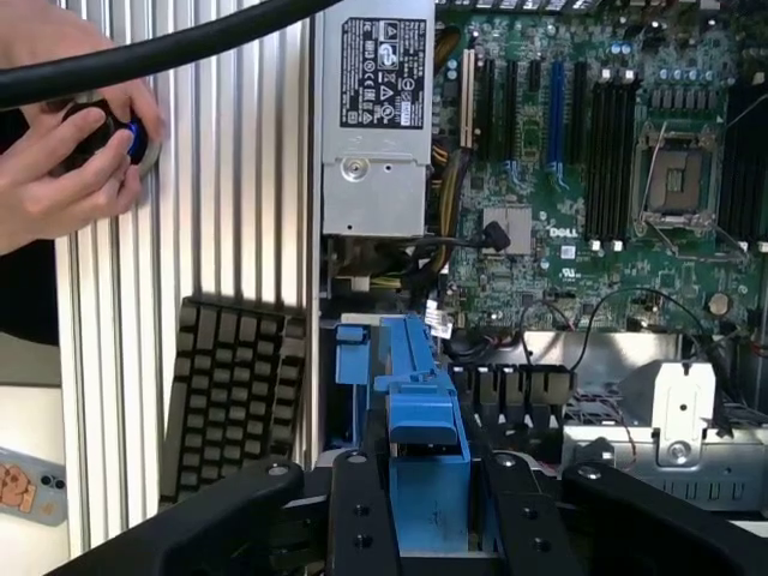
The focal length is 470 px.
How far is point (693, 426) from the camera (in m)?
0.38
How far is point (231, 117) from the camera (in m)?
0.45
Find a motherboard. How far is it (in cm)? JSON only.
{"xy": [609, 123], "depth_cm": 42.6}
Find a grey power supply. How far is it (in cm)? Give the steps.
Position in the image: (377, 54)
Edges: (322, 116), (430, 119)
Apparent size = √((430 - 322)² + (119 - 116)²) = 108 px
Actual size ≈ 6.5 cm
Distance = focal length · actual size / apparent size = 470 · 6.5 / 108 = 28.3 cm
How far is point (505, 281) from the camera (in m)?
0.45
